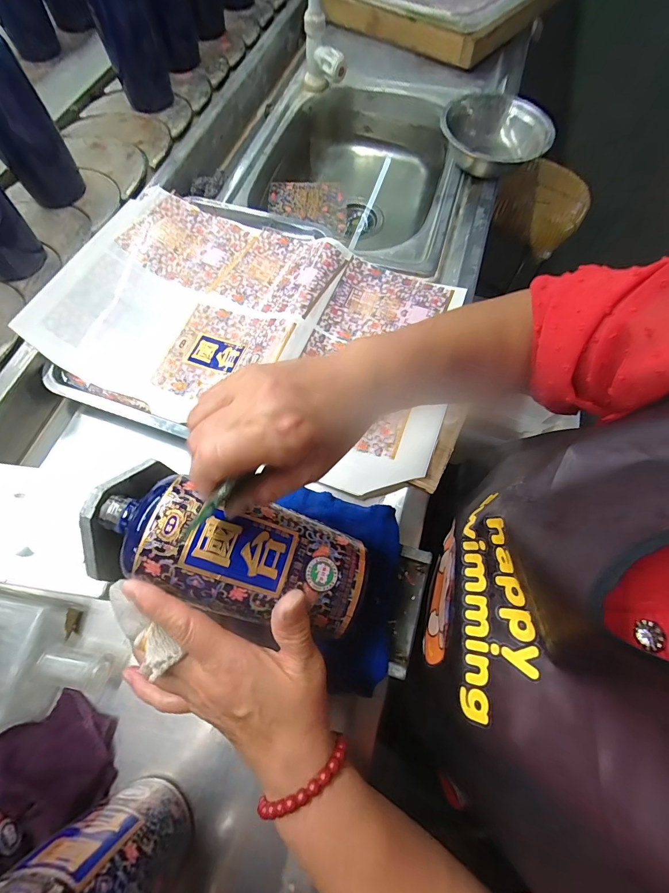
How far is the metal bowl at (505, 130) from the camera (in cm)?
57.0
